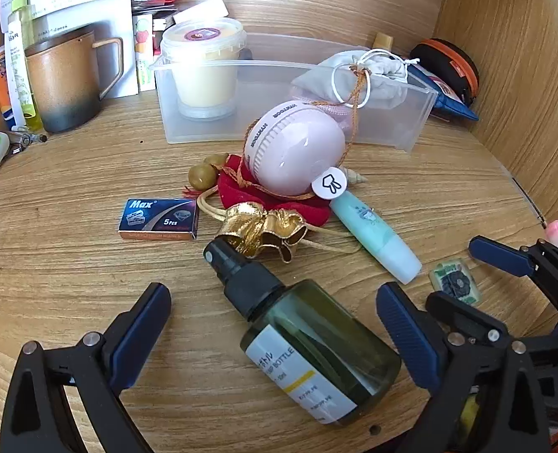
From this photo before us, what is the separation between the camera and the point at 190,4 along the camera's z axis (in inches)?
10.69

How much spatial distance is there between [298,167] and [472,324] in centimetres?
13.0

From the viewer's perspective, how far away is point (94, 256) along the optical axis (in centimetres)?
12.5

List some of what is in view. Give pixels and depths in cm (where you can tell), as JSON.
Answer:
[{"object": "dark green spray bottle", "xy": [316, 344], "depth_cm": 7.8}, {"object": "pink round gadget", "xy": [295, 152], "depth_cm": 13.3}, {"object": "lidded tub", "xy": [203, 69], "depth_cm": 15.2}, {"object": "grey drawstring pouch", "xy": [386, 90], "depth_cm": 18.9}, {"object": "brown mug", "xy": [66, 81]}, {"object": "clear plastic bin", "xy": [420, 110]}]

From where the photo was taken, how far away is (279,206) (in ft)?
0.46

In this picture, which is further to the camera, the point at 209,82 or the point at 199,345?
the point at 209,82

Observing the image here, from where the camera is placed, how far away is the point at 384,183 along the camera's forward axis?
20.5 centimetres

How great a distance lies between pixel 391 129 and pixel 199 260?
0.22m

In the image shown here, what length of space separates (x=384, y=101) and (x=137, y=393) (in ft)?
0.89

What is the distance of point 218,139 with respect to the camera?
208mm

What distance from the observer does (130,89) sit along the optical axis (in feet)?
0.85

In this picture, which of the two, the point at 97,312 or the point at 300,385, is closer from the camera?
the point at 300,385

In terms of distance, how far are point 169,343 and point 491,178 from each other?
0.40 meters

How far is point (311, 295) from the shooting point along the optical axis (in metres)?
0.09

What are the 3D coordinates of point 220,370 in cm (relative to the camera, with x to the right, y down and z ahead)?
(-2.6, 6.6, 10.1)

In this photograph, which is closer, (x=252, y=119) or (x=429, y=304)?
(x=429, y=304)

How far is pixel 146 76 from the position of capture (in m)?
0.26

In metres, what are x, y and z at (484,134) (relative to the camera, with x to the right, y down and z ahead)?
(0.370, -0.158, 0.328)
